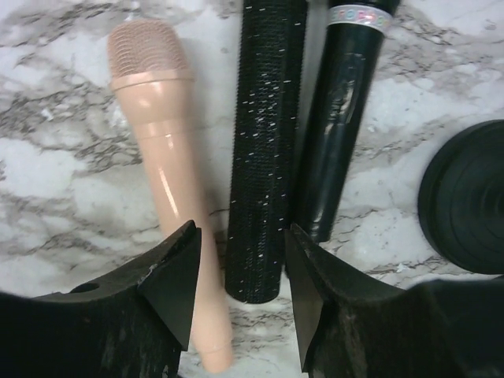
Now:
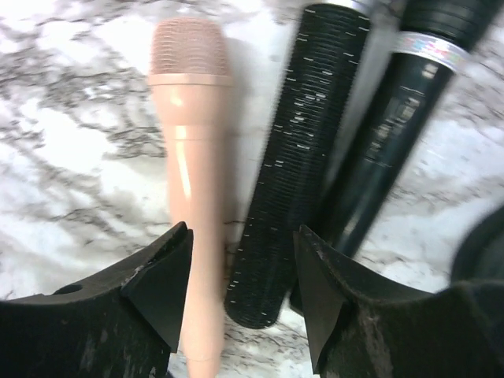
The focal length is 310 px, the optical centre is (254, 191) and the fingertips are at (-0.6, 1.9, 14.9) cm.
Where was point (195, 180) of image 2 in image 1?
[174, 175]
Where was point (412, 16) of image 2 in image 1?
out of view
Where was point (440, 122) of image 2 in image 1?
[380, 82]
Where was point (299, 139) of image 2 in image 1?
[265, 118]
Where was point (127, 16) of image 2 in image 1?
[72, 32]
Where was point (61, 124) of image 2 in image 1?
[21, 151]
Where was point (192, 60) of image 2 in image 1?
[151, 58]
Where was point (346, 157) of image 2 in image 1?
[308, 130]
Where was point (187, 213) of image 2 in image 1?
[172, 211]
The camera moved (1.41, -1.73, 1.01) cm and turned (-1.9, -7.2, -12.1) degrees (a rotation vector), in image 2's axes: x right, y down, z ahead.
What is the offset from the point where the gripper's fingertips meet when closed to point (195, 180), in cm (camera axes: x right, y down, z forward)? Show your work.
Match in image 1: (174, 175)
Lens distortion: small
Without the rotation = (174, 175) rotated by (1.9, 7.2, 12.1) degrees = (220, 153)
Shift in y = 153 − 180 = -27 px
Pixels from centre = 153 − 191 = -38 px
Depth = (focal length × move down − pixels from centre × move ahead) ÷ shift = (310 × (-1.73) − (-38) × 1.01) ÷ (-27) = (-536.3 − (-38.38)) ÷ (-27) = -497.92 ÷ (-27) = 18.4 cm
Right of the camera = (x − centre x) × depth ÷ focal length = (195 − 254) × 18.4 ÷ 310 = -3.5 cm
Down from the camera = (y − centre y) × depth ÷ focal length = (180 − 191) × 18.4 ÷ 310 = -0.7 cm
From the fingertips = (right, down, depth) − fingertips = (-3.5, -0.7, 18.4) − (-0.6, 1.9, 14.9) = (-2.9, -2.6, 3.5) cm
Between the fingers? no
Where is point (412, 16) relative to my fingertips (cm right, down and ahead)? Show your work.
Match in image 1: out of view, so can't triangulate
Estimated depth ≈ 14.9 cm
Right of the camera = (x − centre x) × depth ÷ focal length = (412 − 254) × 14.9 ÷ 310 = 7.6 cm
Down from the camera = (y − centre y) × depth ÷ focal length = (16 − 191) × 14.9 ÷ 310 = -8.4 cm
From the fingertips = (right, down, depth) − fingertips = (7.6, -8.4, 14.9) − (-0.6, 1.9, 14.9) = (8.2, -10.3, 0.0) cm
Between the fingers? no
